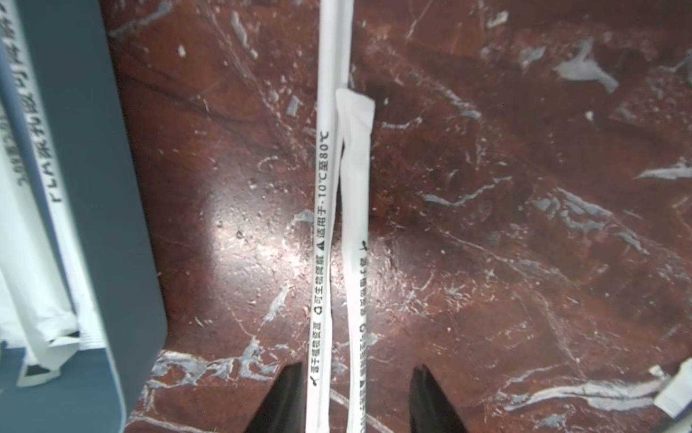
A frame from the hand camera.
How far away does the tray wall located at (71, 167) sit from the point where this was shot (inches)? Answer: 3.8 in
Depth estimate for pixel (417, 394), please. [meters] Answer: 0.084 m
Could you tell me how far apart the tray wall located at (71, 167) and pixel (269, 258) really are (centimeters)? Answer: 7.3 cm
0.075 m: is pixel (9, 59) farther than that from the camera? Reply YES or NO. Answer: YES
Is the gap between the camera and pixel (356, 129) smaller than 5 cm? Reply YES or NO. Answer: NO
